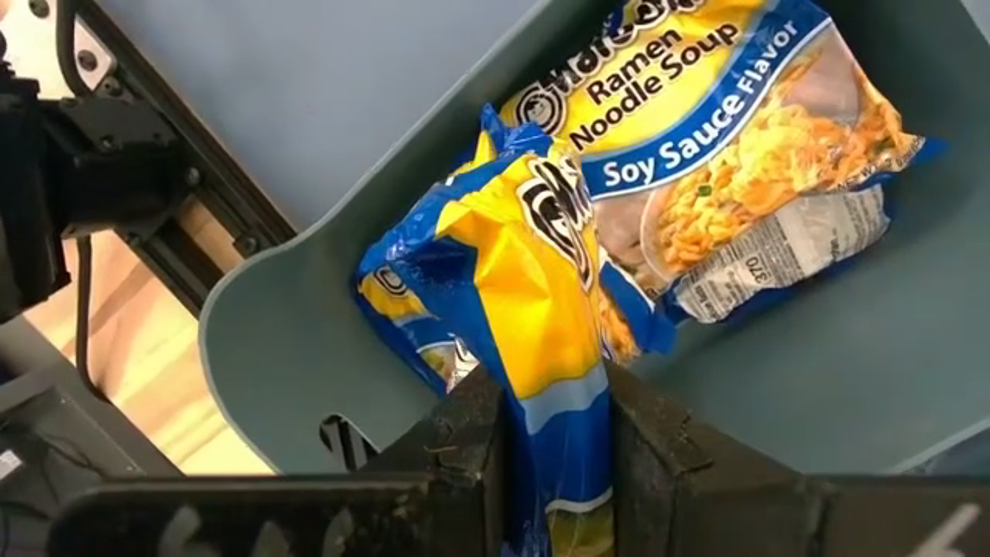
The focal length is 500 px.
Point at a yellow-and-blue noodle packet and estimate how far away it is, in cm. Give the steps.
Position in the image: (489, 248)
Endpoints: (445, 181), (610, 475)
Span in the image = sqrt((610 - 445)^2 + (475 - 181)^2) = 337 px
Real span ≈ 5.5 cm
Distance = focal length * real span / span in the image = 500 * 5.5 / 337 = 8.2 cm
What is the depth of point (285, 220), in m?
0.28
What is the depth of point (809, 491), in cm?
3.6
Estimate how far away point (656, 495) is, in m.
0.06
